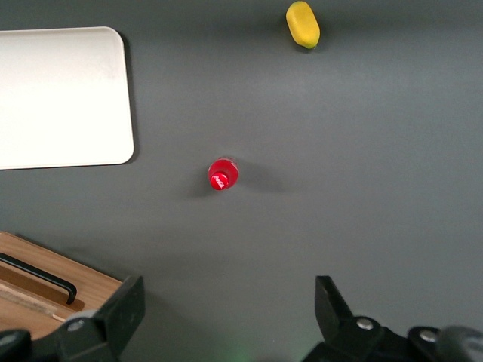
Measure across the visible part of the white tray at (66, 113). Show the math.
Real size ≈ 27.2 cm
Edge pixels: (61, 29), (67, 165)
Size in the image = √((67 - 61)² + (165 - 29)²) = 136 px
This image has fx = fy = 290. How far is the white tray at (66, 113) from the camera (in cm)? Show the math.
Depth = focal length × real size / size in the image = 290 × 27.2 / 136 = 58.0 cm
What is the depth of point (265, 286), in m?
0.666
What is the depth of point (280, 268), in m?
0.660
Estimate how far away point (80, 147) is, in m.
0.610
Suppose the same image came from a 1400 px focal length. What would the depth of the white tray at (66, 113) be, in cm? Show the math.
Depth = focal length × real size / size in the image = 1400 × 27.2 / 136 = 280.0 cm
